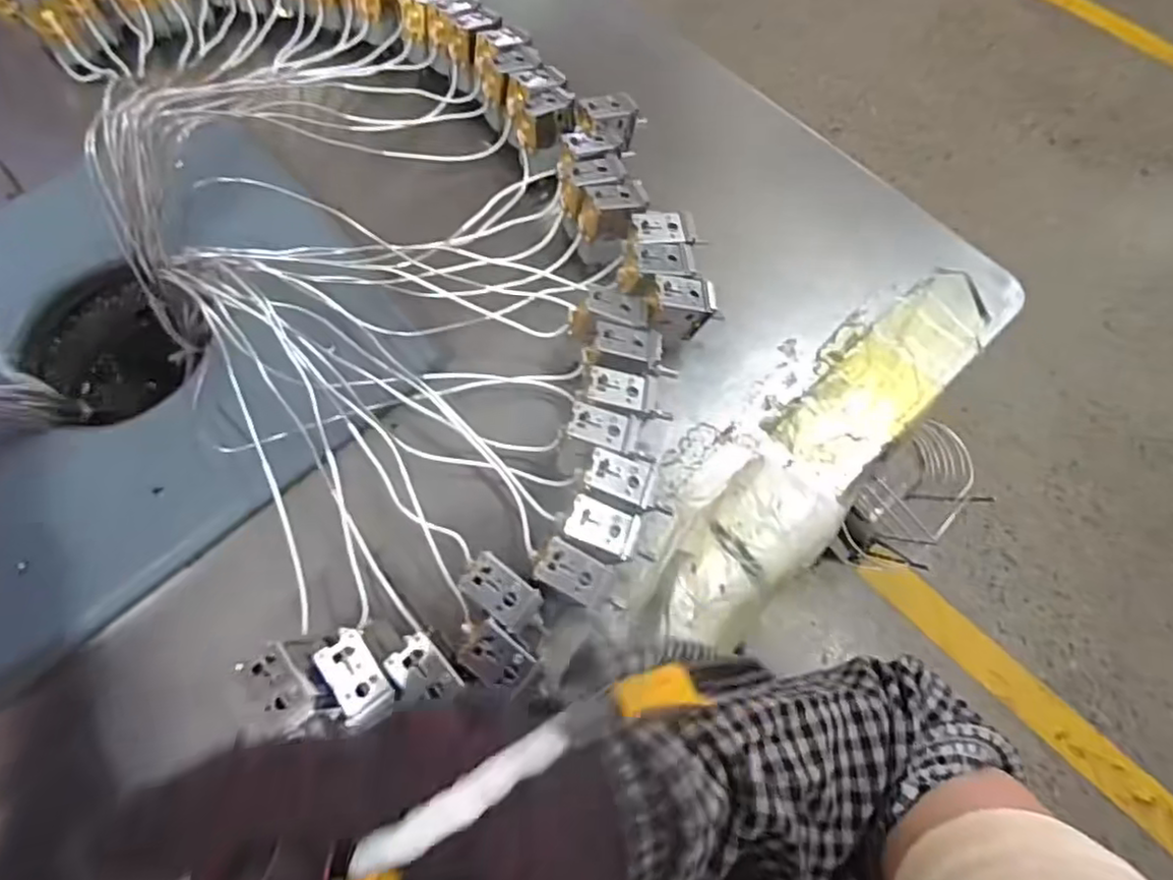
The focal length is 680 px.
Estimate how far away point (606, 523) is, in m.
0.349
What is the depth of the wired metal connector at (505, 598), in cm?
33.9
